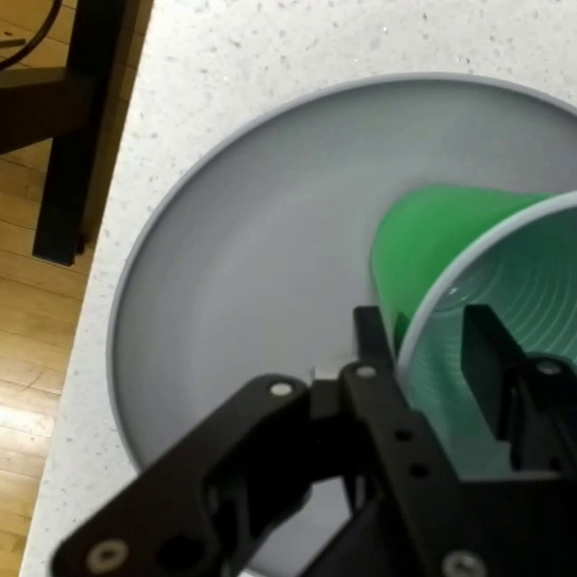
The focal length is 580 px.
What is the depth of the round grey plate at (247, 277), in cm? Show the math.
Actual size ≈ 20.5 cm
Opposite edges: (110, 347), (555, 100)
Size in the image = sqrt((555 - 110)^2 + (347 - 100)^2) = 509 px
Distance = focal length * actual size / size in the image = 580 * 20.5 / 509 = 23.4 cm
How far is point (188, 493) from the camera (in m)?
0.09
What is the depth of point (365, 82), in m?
0.21
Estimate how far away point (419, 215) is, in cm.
20.7
